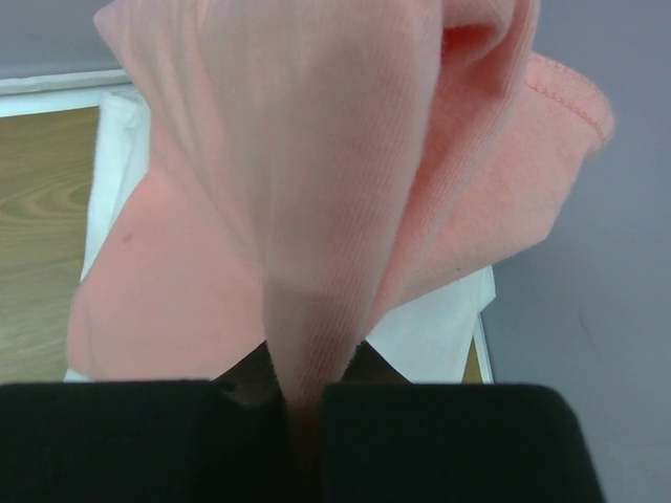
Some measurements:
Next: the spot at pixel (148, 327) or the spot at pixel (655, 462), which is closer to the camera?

Of the spot at pixel (148, 327) and the spot at pixel (655, 462), the one in front from the camera's view is the spot at pixel (148, 327).

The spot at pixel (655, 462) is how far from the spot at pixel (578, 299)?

Measured point to point, the spot at pixel (578, 299) and the spot at pixel (655, 462) are 10.8 centimetres apart.

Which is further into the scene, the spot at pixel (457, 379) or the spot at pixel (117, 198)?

Of the two, the spot at pixel (457, 379) and the spot at pixel (117, 198), the farther is the spot at pixel (457, 379).

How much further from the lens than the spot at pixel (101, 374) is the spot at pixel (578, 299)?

Relative to the spot at pixel (101, 374), the spot at pixel (578, 299) is further back by 6.3 centimetres.

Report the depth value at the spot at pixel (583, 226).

The spot at pixel (583, 226) lies at roughly 26.6 centimetres from the camera.

